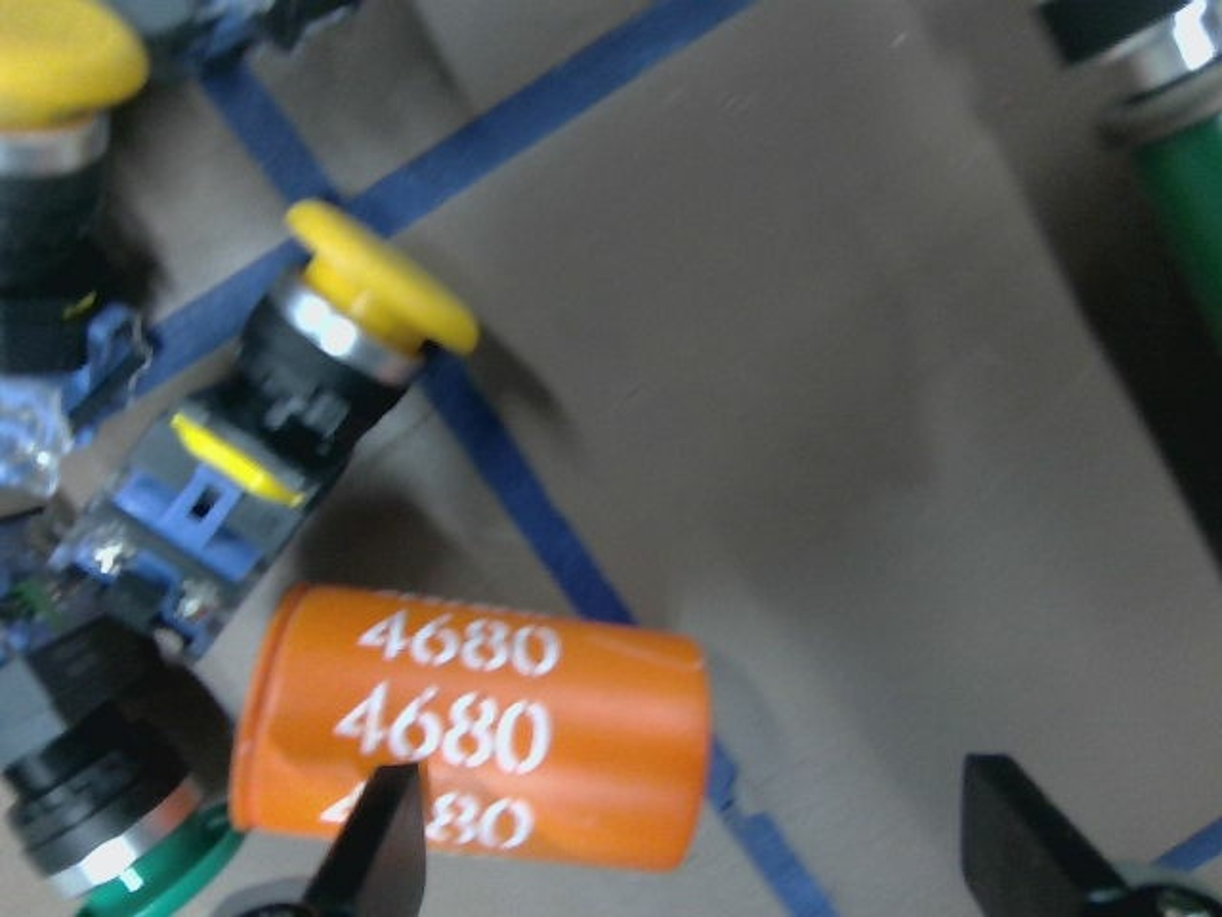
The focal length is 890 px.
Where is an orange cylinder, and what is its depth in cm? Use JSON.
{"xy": [558, 730], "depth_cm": 15.5}
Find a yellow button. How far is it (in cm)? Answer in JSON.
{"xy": [358, 272], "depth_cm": 14.3}
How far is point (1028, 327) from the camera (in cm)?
19.3
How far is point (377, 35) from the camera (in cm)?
16.9
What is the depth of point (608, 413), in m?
0.19
